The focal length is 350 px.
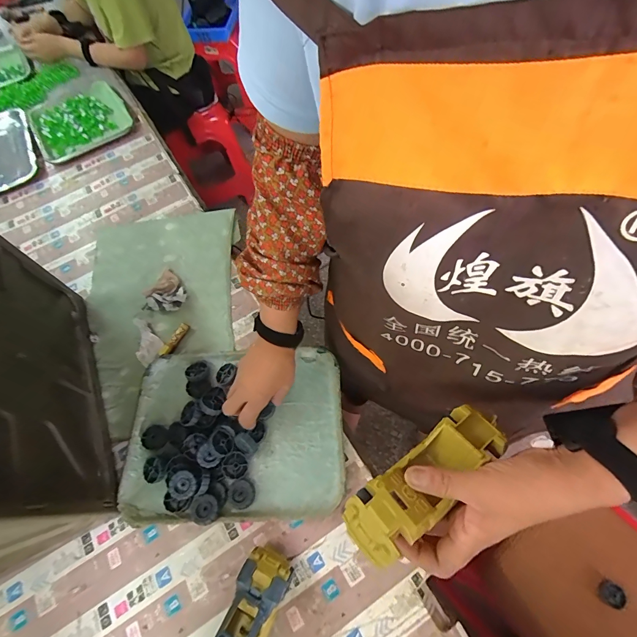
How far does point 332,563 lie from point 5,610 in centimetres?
45.5

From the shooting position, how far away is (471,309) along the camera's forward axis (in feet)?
0.856

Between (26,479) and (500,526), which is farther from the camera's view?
(26,479)

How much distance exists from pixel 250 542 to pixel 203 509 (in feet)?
0.270

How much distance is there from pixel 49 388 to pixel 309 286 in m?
0.393

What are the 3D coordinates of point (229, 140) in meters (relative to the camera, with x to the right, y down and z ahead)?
(-0.371, -0.745, 1.446)

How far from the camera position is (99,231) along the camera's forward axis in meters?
0.749

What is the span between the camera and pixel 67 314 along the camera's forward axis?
2.025ft

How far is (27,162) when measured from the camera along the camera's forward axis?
825mm

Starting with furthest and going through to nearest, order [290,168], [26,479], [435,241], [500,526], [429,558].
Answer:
[26,479] > [290,168] > [429,558] > [500,526] > [435,241]

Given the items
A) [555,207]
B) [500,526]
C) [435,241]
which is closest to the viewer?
[555,207]

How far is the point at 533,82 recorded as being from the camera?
15.0 cm

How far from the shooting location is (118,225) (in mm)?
765

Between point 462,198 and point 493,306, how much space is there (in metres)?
0.090

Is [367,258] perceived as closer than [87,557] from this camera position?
Yes

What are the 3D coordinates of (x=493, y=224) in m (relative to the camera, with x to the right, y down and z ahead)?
(0.101, -0.054, 0.199)

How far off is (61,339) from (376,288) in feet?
1.804

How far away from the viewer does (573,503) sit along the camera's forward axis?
24.5 centimetres

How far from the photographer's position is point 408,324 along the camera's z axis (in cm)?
30.7

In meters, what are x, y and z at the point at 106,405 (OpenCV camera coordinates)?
(-0.365, 0.150, 0.596)

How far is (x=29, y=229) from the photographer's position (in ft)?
2.481

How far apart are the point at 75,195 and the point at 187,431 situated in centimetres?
64.2

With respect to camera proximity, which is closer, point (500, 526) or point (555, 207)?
point (555, 207)
